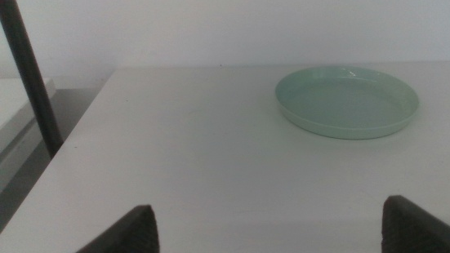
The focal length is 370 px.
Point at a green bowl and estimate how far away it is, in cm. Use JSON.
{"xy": [347, 101], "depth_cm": 51.1}
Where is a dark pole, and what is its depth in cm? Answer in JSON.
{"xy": [29, 67], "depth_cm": 38.2}
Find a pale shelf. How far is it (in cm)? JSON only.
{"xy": [16, 108], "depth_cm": 49.8}
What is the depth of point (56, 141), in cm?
43.3
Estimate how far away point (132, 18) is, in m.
0.582
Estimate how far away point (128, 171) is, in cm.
38.9
